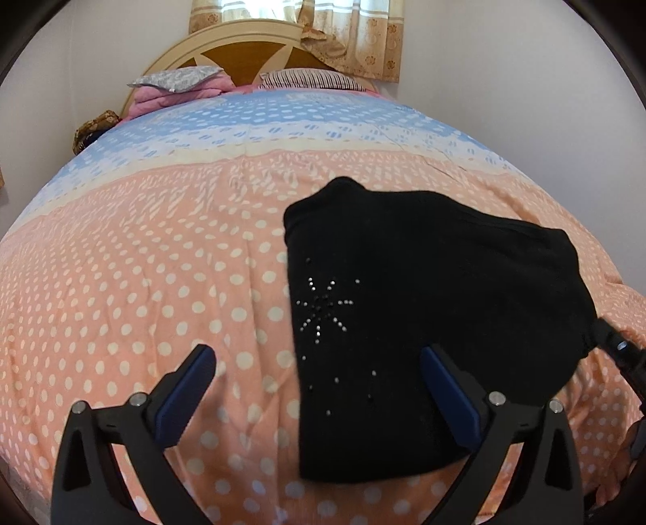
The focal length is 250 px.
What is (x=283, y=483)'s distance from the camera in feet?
0.292

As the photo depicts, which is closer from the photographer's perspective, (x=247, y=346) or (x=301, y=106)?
(x=247, y=346)

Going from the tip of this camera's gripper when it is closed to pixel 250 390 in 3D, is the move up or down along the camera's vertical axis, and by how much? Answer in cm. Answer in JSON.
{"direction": "down", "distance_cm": 2.8}

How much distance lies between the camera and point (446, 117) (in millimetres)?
1436

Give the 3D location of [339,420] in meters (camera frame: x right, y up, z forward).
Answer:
(0.010, -0.064, 0.096)

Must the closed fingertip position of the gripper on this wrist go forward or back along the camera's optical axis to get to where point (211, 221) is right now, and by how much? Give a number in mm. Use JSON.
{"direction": "forward", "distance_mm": 93}

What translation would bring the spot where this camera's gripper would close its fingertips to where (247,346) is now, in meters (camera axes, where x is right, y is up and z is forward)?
(-0.041, -0.007, 0.009)

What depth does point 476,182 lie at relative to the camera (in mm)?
307

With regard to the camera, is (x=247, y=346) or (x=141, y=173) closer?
(x=247, y=346)

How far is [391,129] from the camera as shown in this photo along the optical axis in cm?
52.3

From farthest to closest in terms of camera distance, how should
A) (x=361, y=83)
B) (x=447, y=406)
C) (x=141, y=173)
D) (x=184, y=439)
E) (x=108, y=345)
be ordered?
1. (x=361, y=83)
2. (x=141, y=173)
3. (x=108, y=345)
4. (x=184, y=439)
5. (x=447, y=406)

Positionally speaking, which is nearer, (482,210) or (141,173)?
(482,210)

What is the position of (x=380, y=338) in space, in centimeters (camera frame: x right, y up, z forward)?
(3.1, -3.1, 11.5)

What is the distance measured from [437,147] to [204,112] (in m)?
0.715

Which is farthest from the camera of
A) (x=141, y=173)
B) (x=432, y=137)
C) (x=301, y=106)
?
(x=301, y=106)

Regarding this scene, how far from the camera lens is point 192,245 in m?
0.200

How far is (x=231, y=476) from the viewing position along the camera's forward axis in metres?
0.089

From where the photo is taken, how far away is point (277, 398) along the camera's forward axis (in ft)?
0.391

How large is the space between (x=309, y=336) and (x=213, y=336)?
0.220ft

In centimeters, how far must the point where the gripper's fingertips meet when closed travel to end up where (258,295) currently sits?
5.6

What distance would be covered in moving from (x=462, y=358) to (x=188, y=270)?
0.651ft

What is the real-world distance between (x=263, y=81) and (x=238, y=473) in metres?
1.706

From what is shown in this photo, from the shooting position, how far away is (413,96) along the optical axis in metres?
1.558

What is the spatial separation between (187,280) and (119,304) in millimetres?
64

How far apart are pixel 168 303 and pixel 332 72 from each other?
167.4 cm

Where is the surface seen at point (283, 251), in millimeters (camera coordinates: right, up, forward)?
(-26, 18, 190)

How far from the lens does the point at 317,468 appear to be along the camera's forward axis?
87 millimetres
